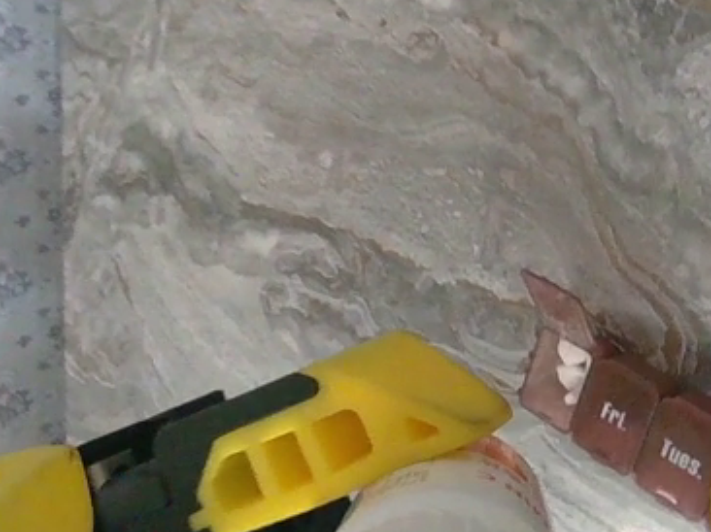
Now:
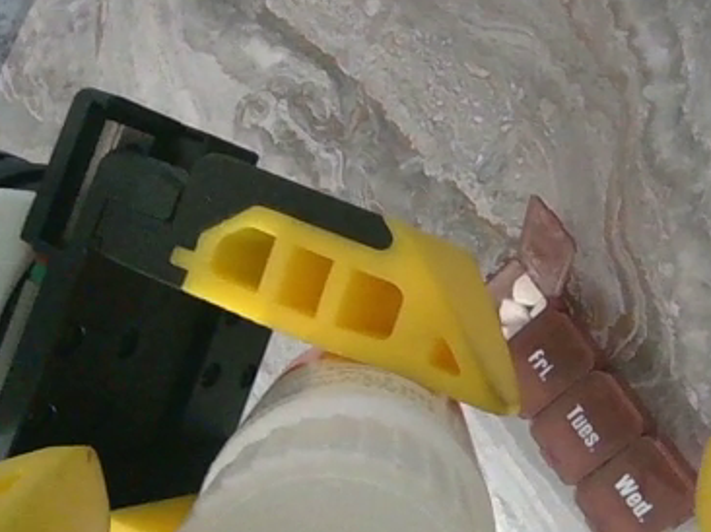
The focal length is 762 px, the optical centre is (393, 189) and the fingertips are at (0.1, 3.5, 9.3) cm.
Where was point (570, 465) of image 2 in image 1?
[690, 501]
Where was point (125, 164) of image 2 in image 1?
[114, 490]
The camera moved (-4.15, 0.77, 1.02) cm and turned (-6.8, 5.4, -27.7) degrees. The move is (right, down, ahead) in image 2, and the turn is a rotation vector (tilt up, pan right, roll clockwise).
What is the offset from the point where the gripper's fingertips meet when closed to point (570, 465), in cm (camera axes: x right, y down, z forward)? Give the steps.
Match in image 1: (690, 501)
Lens distortion: small
With the camera's turn undone = (690, 501) rotated by (6.8, -5.4, 27.7) degrees = (457, 475)
Shift in x = 457 - 570 = -113 px
Pixels from centre = 457 - 393 = 64 px
Depth = (focal length × move right - pixels from centre × move ahead) / shift = (762 × (-4.15) - 64 × 1.02) / (-113) = (-3162.3 - 65.28) / (-113) = -3227.58 / (-113) = 28.6 cm
Right of the camera = (x - centre x) × depth / focal length = (570 - 393) × 28.6 / 762 = 6.6 cm
Down from the camera = (y - centre y) × depth / focal length = (465 - 189) × 28.6 / 762 = 10.4 cm
Offset = (right, down, depth) - fingertips = (6.6, 10.4, 28.6) - (0.1, 3.5, 9.3) = (6.5, 6.9, 19.3) cm
Between the fingers? no
